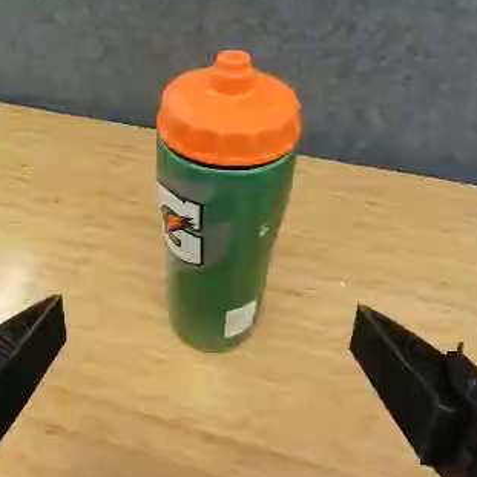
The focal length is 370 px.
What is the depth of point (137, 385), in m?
0.28
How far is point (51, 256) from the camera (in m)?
0.36
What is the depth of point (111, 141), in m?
0.50
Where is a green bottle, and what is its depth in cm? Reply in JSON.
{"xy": [229, 121], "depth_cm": 15.9}
